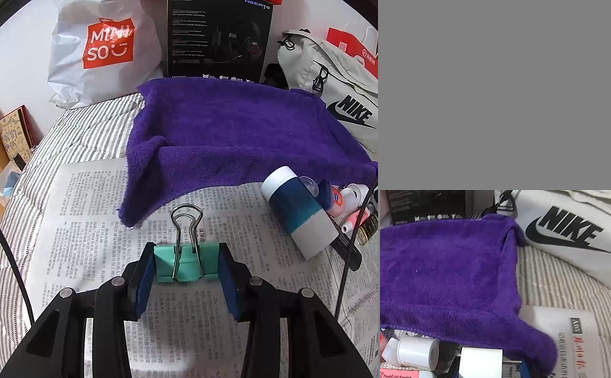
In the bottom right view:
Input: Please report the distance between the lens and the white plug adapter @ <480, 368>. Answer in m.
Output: 0.088 m.
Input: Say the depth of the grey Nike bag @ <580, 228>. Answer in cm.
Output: 20.3 cm.
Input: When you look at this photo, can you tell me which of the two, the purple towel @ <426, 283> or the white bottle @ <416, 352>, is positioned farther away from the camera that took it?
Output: The purple towel.
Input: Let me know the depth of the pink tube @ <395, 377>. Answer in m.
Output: 0.101 m.
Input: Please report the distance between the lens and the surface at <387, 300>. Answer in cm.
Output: 17.6 cm.
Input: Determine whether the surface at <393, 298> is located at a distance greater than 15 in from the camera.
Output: Nope.
